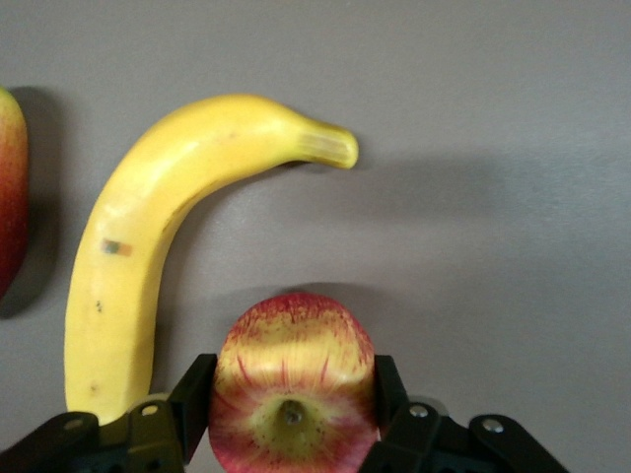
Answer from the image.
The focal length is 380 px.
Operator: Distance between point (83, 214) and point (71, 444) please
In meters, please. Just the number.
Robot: 0.132
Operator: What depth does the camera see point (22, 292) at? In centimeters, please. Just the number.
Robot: 20.1
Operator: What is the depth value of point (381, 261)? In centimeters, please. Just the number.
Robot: 19.2
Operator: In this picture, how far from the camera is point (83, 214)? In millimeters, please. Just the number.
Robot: 195
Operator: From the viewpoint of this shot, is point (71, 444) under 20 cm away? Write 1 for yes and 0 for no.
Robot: 1
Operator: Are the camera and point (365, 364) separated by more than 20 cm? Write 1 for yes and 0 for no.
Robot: 0
